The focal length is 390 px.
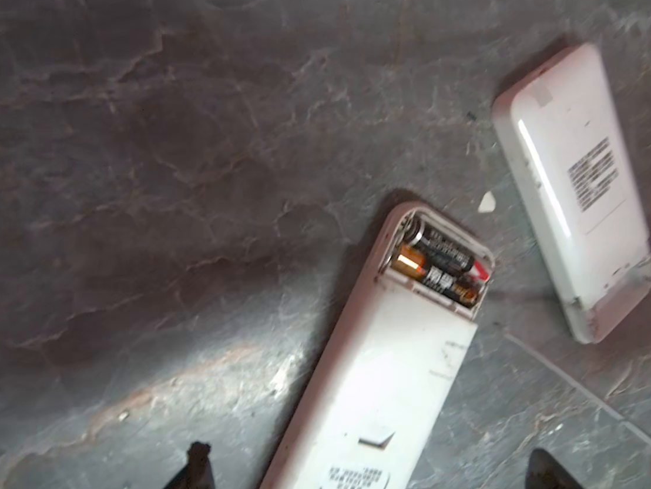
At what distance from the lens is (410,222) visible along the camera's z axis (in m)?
0.15

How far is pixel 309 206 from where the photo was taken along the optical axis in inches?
5.71

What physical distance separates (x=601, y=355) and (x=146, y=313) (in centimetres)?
22.7

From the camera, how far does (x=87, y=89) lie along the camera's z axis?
0.12m

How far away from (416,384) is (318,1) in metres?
0.13

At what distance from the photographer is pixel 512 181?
17.0cm

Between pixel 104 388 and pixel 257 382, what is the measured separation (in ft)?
0.15

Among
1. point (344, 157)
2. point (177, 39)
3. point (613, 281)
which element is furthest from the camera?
point (613, 281)

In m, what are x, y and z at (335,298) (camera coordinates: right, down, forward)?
(0.005, 0.020, 0.154)

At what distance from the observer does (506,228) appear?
0.568ft

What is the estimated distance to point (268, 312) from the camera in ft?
0.48

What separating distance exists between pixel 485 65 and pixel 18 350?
0.18 metres

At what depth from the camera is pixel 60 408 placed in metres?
0.13

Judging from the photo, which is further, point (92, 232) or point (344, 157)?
point (344, 157)

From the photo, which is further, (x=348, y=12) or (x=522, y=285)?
(x=522, y=285)

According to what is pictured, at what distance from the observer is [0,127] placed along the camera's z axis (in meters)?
0.12

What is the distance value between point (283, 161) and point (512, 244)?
0.361 ft

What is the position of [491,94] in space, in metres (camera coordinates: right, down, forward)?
(0.070, -0.059, 0.161)

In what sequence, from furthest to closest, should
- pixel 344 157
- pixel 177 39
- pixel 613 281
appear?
pixel 613 281 → pixel 344 157 → pixel 177 39

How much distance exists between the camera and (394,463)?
0.505ft

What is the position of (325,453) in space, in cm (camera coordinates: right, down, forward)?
(0.1, 7.0, 14.3)

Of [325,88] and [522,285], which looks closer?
[325,88]
